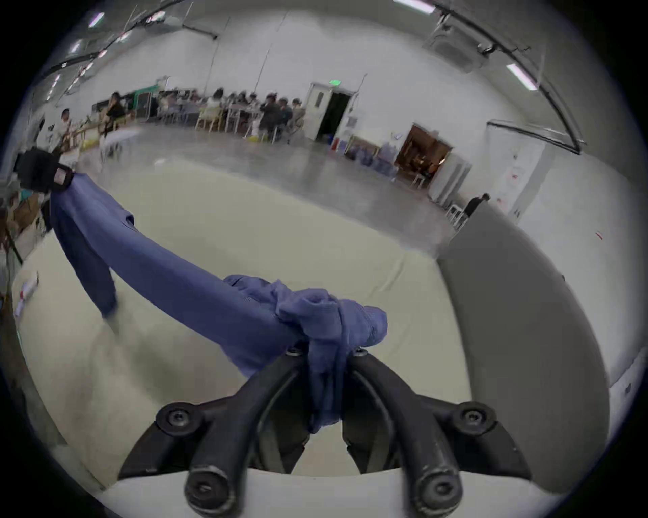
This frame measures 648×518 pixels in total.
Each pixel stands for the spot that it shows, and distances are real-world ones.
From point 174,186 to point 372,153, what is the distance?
5638 millimetres

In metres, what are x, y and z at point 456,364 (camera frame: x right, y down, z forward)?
(0.489, 0.388, 0.526)

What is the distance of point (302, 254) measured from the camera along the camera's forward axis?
696 mm

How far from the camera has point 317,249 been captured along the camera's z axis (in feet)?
2.456

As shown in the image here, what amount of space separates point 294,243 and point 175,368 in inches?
22.50

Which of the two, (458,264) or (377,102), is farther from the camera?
(377,102)

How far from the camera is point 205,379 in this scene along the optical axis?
30.4 cm

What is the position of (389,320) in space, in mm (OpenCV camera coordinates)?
(218, 203, 598)

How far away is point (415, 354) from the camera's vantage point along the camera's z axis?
1.707 feet

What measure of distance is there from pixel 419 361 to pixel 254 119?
4983 millimetres

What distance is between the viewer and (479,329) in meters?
0.576

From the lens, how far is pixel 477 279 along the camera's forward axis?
26.76 inches

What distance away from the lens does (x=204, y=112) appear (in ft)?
10.513

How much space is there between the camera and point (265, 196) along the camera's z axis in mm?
926

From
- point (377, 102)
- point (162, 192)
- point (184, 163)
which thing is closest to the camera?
point (162, 192)

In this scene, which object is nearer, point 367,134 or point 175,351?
point 175,351

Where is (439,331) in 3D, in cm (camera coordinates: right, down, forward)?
(44.7, 28.0, 62.5)

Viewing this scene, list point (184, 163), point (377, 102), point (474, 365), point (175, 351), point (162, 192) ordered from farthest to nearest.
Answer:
point (377, 102) > point (184, 163) > point (162, 192) > point (474, 365) > point (175, 351)

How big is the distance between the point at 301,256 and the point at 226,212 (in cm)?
38.4

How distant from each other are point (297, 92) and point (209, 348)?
6852 mm

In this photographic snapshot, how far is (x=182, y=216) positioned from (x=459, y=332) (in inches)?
49.36

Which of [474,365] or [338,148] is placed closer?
[474,365]

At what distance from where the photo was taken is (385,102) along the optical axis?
4.322 meters
